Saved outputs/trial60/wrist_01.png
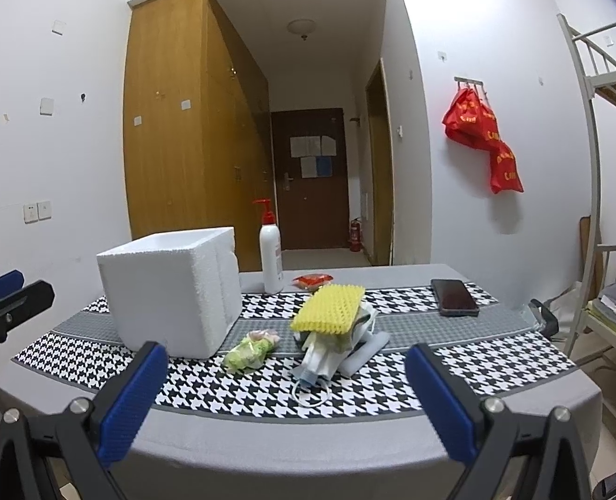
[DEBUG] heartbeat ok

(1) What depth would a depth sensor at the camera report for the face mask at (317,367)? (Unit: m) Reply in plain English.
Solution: 0.30 m, roughly.
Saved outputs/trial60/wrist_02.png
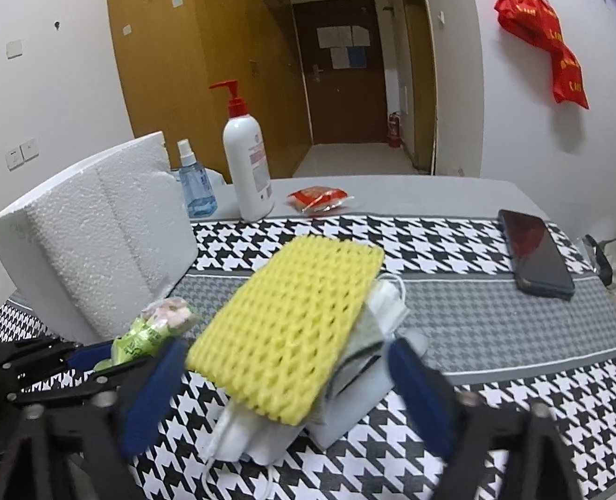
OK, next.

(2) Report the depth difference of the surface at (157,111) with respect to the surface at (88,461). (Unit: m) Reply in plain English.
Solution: Just about 1.26 m.
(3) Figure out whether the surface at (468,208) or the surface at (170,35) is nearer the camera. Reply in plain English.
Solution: That's the surface at (468,208).
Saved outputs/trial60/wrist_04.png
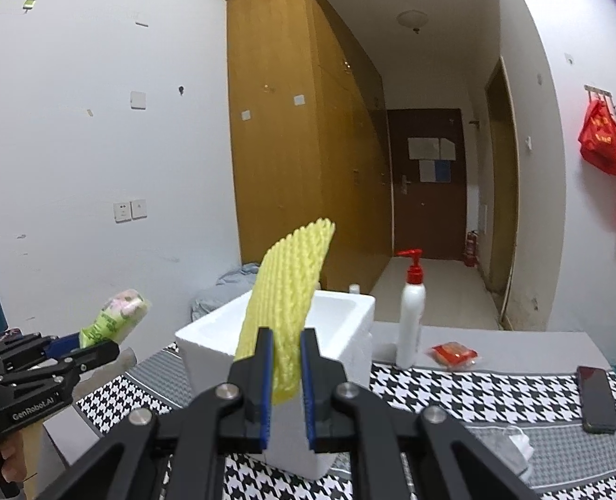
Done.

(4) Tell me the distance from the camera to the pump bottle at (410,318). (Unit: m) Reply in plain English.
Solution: Estimated at 0.42 m.
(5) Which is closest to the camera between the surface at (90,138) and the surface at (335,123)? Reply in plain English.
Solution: Going with the surface at (90,138).
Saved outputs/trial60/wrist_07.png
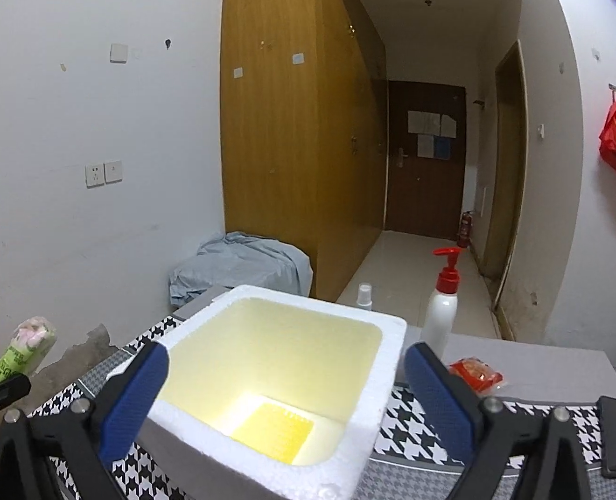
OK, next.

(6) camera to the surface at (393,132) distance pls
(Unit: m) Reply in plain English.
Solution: Approximately 3.42 m.
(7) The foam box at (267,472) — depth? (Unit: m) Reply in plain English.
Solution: 0.10 m.
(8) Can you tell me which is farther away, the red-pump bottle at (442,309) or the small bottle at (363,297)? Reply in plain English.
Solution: The small bottle is further away.
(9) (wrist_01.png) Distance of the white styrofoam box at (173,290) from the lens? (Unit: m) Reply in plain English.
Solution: I'd say 0.34 m.
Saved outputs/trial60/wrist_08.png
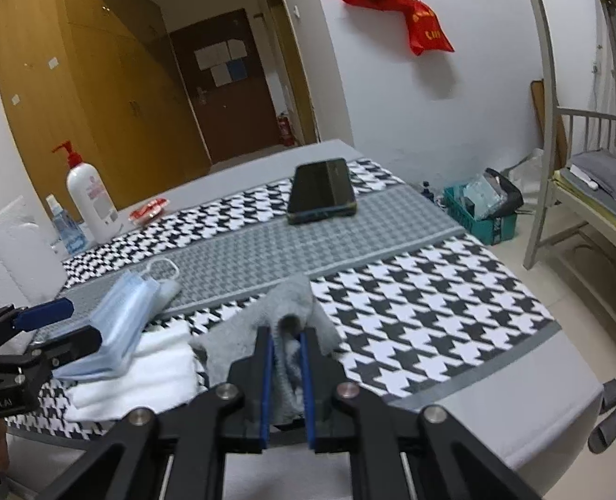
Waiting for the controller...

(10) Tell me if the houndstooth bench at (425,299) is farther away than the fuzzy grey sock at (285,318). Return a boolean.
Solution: True
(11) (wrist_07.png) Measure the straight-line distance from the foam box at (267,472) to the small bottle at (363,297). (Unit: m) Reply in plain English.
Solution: 0.29 m
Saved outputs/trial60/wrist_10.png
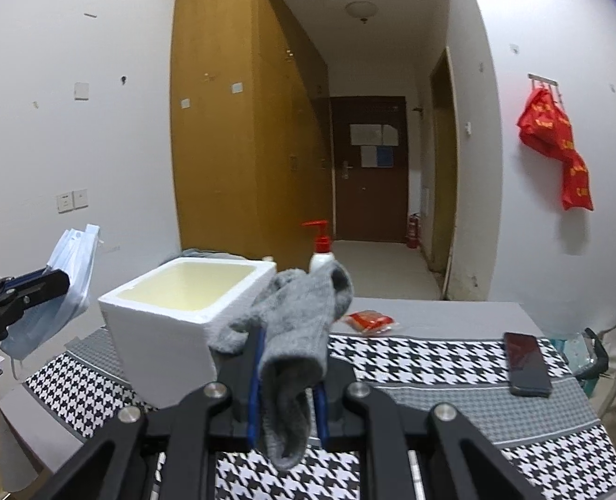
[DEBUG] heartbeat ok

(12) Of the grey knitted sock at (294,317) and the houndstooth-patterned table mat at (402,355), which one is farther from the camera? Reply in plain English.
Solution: The houndstooth-patterned table mat lies farther out.
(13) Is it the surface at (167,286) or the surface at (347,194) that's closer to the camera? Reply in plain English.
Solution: Should be the surface at (167,286).
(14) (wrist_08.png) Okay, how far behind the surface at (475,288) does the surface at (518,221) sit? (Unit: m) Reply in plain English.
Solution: Depth difference is 1.17 m.
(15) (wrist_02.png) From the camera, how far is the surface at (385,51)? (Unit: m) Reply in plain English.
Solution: Estimated at 2.88 m.
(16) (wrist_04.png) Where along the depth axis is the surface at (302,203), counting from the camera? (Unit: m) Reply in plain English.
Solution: It's about 1.57 m away.
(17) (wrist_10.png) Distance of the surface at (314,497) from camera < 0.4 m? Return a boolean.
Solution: True
